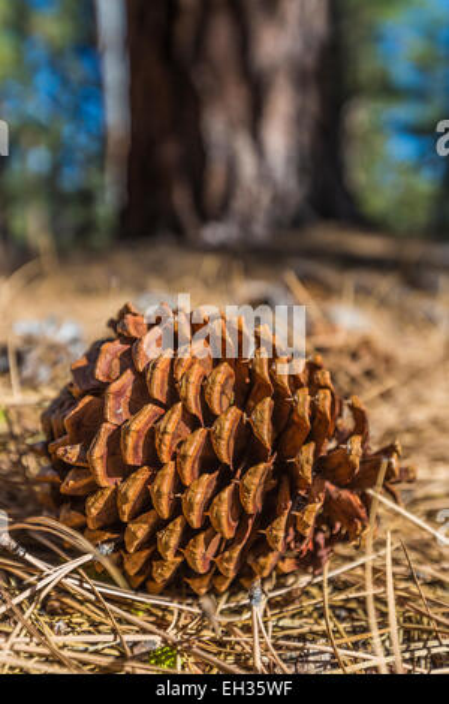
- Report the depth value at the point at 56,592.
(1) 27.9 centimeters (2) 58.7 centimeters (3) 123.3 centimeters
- 1
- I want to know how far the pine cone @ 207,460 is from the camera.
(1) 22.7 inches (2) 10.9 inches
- 2
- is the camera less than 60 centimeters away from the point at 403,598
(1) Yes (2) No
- 1
